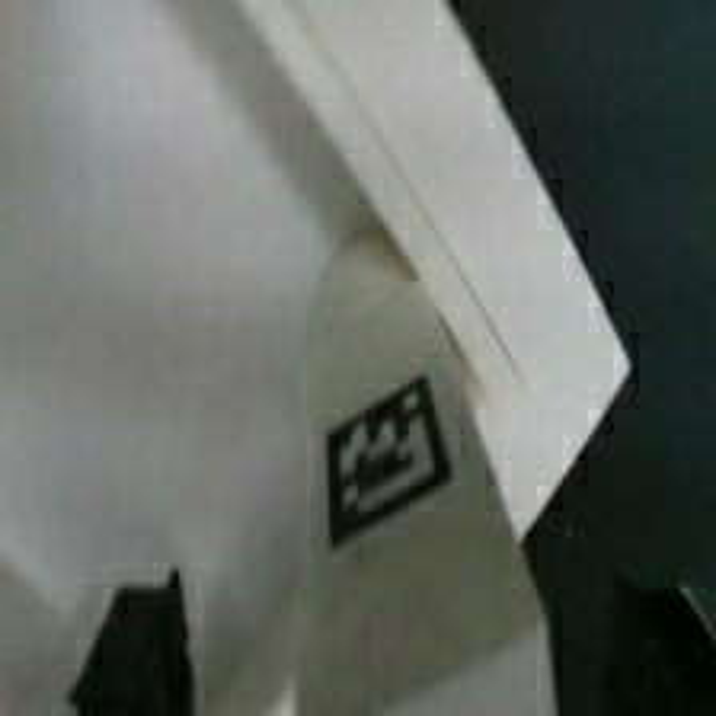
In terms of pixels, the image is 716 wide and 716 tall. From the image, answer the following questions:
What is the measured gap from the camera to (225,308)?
144 millimetres

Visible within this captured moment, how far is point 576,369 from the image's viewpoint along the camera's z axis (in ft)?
0.420

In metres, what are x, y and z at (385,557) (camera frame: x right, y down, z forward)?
(0.003, 0.017, 0.075)

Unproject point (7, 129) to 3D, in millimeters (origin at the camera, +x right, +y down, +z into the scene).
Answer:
(-89, -31, 126)

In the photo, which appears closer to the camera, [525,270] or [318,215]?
[525,270]

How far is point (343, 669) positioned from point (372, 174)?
63 millimetres

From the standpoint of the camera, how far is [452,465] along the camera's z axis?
0.079 m

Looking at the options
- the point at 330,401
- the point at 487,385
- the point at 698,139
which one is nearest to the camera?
the point at 330,401

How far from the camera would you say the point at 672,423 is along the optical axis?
0.173 meters

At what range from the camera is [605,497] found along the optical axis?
6.96 inches

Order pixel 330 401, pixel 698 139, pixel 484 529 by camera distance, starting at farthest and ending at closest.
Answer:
pixel 698 139
pixel 330 401
pixel 484 529

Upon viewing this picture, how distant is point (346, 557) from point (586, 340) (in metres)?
0.078

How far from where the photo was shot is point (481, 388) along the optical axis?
127 mm

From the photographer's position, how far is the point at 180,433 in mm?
152

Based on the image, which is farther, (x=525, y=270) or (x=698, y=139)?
(x=698, y=139)

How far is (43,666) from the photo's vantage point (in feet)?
0.544

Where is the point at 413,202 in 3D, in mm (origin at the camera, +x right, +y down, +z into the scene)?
(11, -19, 113)

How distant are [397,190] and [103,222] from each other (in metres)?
0.079

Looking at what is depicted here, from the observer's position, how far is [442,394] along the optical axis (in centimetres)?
9.0

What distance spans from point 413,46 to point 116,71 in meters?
0.075

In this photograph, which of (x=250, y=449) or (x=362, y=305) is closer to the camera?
(x=362, y=305)

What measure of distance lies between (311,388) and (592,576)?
128 mm

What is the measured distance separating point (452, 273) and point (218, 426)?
0.251ft
